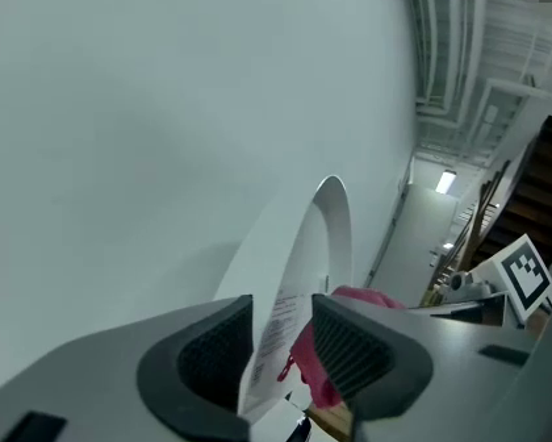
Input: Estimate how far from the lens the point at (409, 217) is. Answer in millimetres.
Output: 2802 millimetres
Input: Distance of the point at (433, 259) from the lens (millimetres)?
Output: 2529 millimetres
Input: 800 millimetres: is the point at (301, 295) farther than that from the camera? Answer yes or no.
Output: no
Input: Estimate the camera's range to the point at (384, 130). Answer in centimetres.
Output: 91.8 centimetres
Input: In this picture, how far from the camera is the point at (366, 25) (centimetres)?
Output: 46.4 centimetres
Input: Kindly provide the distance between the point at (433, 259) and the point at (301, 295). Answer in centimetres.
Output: 323.4 centimetres
